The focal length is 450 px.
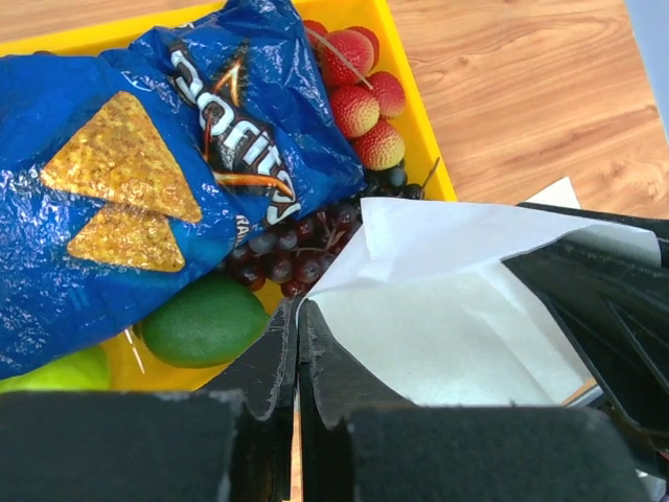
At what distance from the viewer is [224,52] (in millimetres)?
266

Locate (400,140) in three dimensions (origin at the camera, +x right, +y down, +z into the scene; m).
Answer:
(0.049, -0.082, 0.342)

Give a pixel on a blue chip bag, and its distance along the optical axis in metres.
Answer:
[91, 178], 0.209 metres

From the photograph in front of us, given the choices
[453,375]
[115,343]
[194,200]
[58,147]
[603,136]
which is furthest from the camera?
[603,136]

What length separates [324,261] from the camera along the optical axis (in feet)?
1.081

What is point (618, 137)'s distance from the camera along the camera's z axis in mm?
545

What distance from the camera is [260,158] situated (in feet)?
0.853

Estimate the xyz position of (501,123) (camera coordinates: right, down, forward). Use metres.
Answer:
(0.170, -0.130, 0.476)

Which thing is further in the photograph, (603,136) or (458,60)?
(603,136)

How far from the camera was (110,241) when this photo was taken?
220mm

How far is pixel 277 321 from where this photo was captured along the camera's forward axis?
119 millimetres

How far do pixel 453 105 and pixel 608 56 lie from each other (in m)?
0.238

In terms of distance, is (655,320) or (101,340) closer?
(655,320)

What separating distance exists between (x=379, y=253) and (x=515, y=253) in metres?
0.041

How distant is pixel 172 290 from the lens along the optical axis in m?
0.260

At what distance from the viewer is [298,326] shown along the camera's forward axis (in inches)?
4.59

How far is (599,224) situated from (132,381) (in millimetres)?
299

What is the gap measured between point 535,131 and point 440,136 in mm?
123
